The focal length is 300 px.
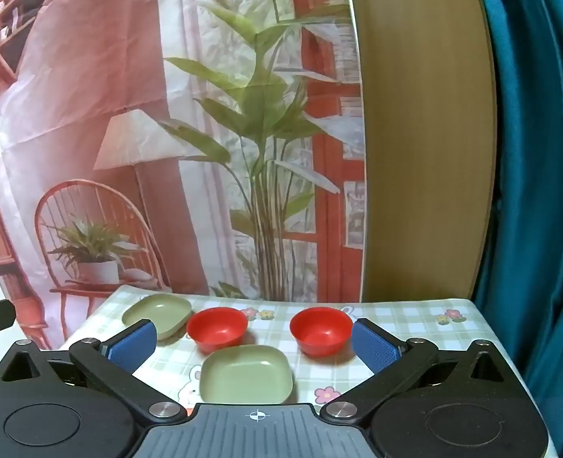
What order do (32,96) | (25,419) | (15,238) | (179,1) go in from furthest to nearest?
1. (15,238)
2. (32,96)
3. (179,1)
4. (25,419)

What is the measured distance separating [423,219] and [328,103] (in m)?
0.329

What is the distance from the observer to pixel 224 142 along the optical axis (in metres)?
0.597

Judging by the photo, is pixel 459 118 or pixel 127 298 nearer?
pixel 459 118

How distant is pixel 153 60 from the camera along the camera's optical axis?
1.713 feet

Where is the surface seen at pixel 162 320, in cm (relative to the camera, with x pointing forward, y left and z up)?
(61.8, 26.5, -20.3)

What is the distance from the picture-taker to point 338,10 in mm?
478

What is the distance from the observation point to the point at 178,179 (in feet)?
2.078

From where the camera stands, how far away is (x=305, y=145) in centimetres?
59.1

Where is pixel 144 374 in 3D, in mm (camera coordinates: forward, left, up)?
(465, 248, -265)

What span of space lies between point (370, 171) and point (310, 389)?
441 mm

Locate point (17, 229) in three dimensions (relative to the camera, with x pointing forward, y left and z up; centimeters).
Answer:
(67.4, 81.5, 1.8)

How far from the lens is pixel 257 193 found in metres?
0.639

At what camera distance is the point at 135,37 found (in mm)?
500

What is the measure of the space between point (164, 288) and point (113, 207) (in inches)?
10.59

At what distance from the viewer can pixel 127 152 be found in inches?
23.76

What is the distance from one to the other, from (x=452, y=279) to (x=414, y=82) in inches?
18.35

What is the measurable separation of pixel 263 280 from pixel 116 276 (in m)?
0.436

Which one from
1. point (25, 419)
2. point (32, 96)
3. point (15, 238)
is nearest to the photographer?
point (25, 419)

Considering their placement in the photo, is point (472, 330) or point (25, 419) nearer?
point (25, 419)

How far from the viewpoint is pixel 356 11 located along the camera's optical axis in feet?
1.619

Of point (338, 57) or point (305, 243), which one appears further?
point (305, 243)

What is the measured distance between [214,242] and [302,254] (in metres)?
0.209
